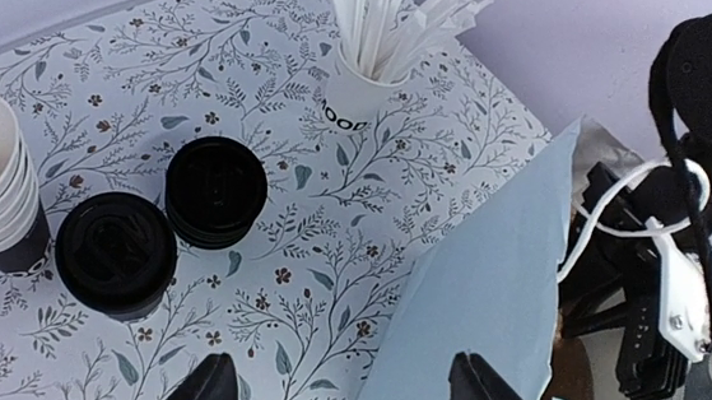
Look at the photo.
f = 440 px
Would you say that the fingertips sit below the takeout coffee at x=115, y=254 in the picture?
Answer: Yes.
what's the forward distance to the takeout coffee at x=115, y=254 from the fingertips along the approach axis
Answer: Along the tool axis, the takeout coffee at x=115, y=254 sits beyond the tool tip by 13.9 cm.
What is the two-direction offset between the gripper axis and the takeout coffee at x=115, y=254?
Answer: To line the gripper up with the takeout coffee at x=115, y=254 in its own frame, it should move 15.0 cm left and 8.1 cm down.
